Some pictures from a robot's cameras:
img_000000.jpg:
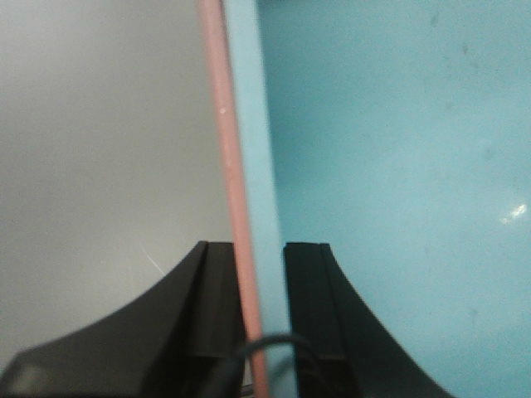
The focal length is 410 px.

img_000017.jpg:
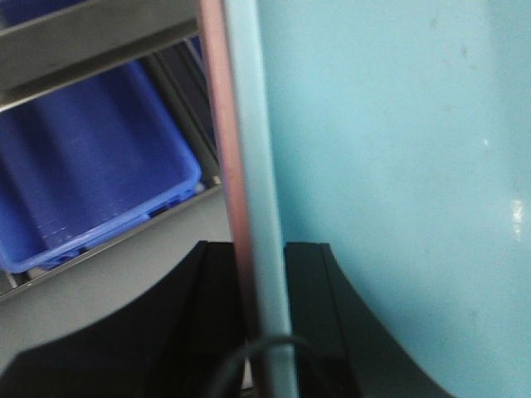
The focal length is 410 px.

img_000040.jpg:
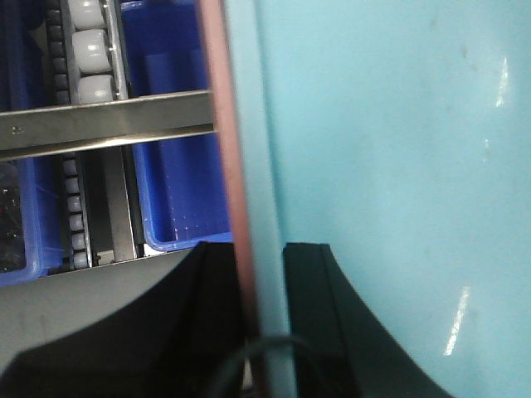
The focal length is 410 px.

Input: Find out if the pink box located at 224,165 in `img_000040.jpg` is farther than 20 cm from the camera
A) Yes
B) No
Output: B
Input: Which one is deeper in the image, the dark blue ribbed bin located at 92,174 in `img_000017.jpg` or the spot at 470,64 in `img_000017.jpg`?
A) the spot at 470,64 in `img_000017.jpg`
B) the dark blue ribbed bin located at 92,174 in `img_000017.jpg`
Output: B
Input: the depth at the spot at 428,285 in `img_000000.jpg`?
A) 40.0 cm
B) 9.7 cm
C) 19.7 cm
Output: C
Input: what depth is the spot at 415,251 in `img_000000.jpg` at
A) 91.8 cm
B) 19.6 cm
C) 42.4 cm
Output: B
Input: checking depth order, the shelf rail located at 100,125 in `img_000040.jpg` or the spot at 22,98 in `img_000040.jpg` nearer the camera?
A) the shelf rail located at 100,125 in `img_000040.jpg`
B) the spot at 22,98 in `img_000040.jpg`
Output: A
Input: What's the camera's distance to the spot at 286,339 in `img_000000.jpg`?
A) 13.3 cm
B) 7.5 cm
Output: B
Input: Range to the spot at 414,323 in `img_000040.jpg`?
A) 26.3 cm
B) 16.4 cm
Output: B
